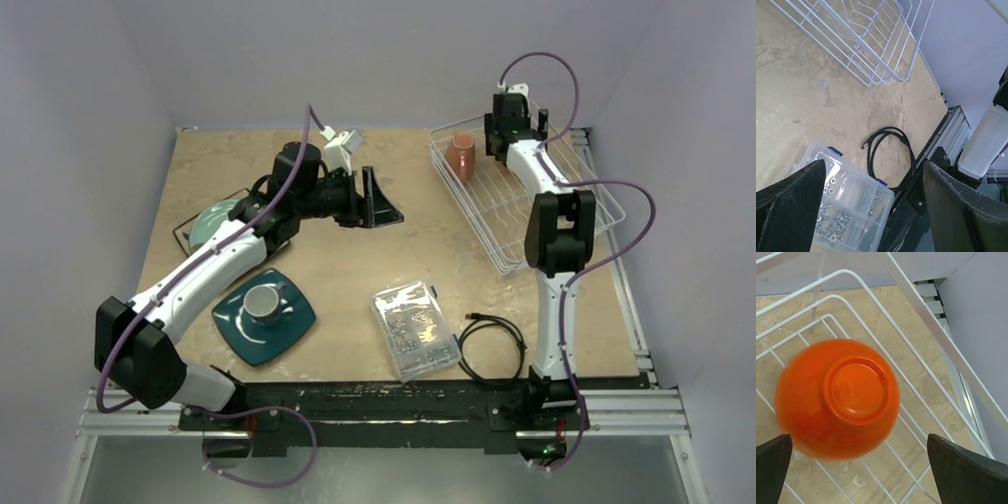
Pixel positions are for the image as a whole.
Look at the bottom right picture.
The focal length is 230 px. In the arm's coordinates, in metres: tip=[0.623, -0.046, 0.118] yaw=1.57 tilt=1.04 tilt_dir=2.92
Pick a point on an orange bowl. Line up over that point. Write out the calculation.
Orange bowl: pixel (838, 403)
Where the gripper would land: (855, 437)
Error right in the image ~ -0.015 m
Error up in the image ~ 0.020 m
Image right, in the arm's axes = (cos(yaw), sin(yaw)) = (cos(1.57), sin(1.57)) = (0.001, 1.000)
Image up, in the arm's axes = (-sin(yaw), cos(yaw)) = (-1.000, 0.001)
Move = error right * image right + error up * image up = -0.015 * (0.001, 1.000) + 0.020 * (-1.000, 0.001) = (-0.020, -0.015) m
Goal = tip + move = (0.623, -0.046) + (-0.020, -0.015) = (0.603, -0.061) m
Length of the move = sqrt((-0.020)**2 + (-0.015)**2) = 0.025 m
Lined up to begin with (within 0.02 m)? 0.025 >= 0.02, so no
